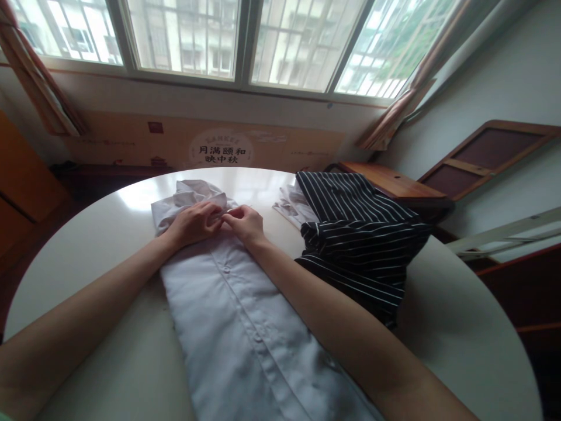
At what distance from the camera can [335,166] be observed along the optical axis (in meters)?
1.694

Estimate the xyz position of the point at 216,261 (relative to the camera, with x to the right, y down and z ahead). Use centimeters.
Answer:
(-10.2, 10.8, 28.1)

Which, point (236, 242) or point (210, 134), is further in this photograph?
point (210, 134)

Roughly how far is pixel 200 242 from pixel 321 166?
173.1cm

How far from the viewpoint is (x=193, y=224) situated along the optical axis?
288 millimetres

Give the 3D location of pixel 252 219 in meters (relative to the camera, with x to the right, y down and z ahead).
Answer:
(-0.049, 0.021, 0.323)

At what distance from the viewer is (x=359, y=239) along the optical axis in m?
0.309

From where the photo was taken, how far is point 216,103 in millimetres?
1198

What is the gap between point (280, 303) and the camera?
25.9 centimetres

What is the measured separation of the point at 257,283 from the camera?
272 mm

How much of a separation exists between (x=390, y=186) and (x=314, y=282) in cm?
143.5

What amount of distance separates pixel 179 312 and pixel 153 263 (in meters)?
0.090

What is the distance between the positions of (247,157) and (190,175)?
70.2cm

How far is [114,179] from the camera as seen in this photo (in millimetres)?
1278

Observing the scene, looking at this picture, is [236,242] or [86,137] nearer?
[236,242]

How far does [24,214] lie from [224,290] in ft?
4.528

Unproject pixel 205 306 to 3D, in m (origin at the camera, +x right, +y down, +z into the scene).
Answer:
(-0.094, 0.161, 0.219)

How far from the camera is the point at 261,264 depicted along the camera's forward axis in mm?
295

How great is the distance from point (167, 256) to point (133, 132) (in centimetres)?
147.7

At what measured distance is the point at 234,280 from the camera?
10.31 inches
